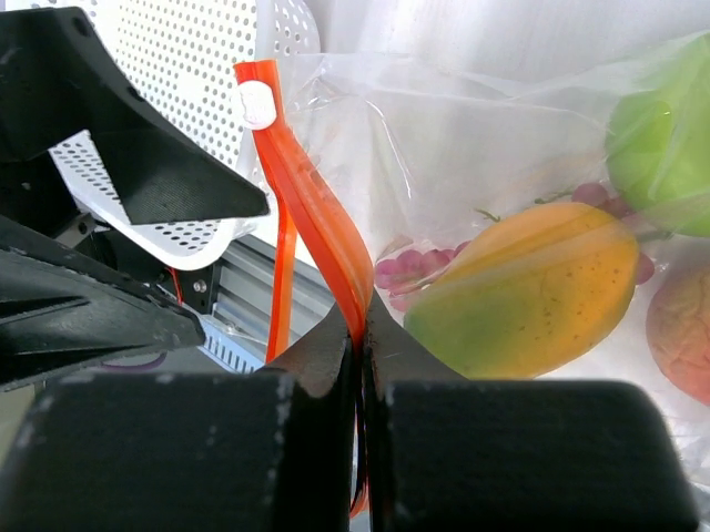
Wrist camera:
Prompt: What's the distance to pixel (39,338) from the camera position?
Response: 5.8 inches

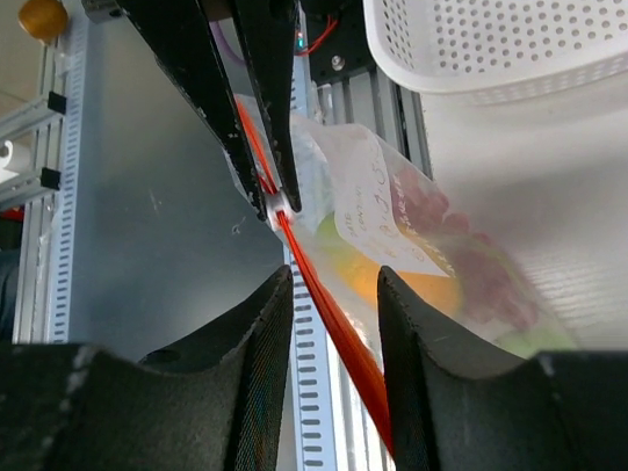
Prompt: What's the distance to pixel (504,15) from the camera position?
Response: 15.2 inches

